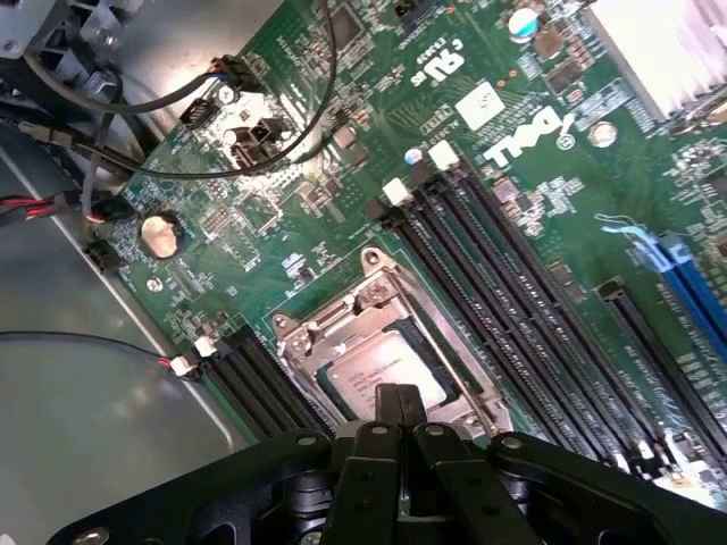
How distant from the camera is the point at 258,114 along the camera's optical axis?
183 millimetres

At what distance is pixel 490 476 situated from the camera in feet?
0.28

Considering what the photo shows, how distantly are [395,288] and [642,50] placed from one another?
113mm

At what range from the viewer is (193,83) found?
15.4 cm

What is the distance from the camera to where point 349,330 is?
0.634 feet

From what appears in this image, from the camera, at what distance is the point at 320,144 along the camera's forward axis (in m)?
0.18

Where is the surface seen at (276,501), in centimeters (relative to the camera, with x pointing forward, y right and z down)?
(9.8, -1.9, 4.9)

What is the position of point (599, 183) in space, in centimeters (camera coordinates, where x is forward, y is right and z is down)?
(15.4, 8.2, -3.3)

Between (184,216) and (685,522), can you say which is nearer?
(685,522)

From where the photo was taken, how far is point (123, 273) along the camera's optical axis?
0.23m

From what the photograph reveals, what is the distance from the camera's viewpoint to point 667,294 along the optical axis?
159 millimetres

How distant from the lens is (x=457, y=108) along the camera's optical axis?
0.525 feet

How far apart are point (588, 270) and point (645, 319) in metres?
0.03

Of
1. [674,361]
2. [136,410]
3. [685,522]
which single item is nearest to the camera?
[685,522]

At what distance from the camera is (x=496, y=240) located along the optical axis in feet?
0.55

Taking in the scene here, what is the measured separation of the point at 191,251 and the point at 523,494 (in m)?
0.18

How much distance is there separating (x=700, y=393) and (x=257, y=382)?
7.42 inches

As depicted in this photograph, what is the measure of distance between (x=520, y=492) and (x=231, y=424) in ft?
0.58

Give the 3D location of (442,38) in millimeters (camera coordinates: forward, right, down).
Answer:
(155, 28, -84)

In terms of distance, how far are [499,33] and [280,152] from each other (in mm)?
93

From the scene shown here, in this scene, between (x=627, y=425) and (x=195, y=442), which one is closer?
(x=627, y=425)

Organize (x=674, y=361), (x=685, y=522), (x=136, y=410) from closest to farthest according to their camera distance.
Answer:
1. (x=685, y=522)
2. (x=674, y=361)
3. (x=136, y=410)

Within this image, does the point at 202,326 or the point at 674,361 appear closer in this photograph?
the point at 674,361
